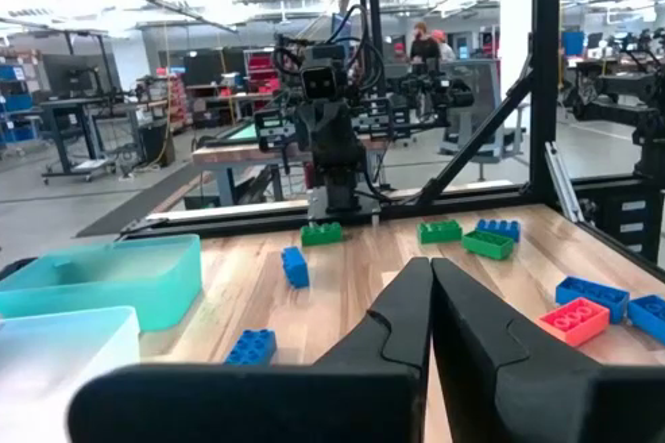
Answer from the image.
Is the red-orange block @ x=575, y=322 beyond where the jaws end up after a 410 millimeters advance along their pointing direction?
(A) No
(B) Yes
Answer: (A)
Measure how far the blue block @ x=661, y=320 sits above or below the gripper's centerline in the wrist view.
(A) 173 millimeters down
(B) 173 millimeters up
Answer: (A)
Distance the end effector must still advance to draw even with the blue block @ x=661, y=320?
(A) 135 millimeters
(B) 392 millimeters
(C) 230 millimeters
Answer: (C)
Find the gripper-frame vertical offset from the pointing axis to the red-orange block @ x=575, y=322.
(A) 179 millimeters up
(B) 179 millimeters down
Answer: (B)
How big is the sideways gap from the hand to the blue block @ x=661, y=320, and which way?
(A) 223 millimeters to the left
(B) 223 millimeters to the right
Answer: (B)
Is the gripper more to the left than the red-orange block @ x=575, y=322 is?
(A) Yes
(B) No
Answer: (A)
